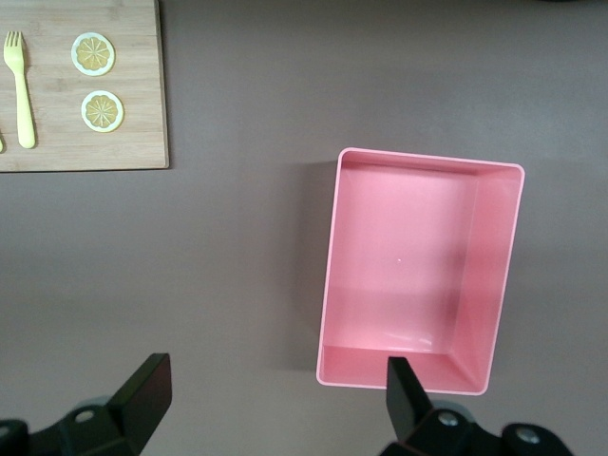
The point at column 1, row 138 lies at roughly 0.53 metres from the camera.
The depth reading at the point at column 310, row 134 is 0.56 metres.
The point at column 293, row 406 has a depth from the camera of 0.62 metres.
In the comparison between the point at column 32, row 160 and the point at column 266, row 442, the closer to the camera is the point at column 32, row 160.
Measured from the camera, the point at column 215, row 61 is 0.54 metres away.
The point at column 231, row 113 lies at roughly 0.55 metres from the camera.
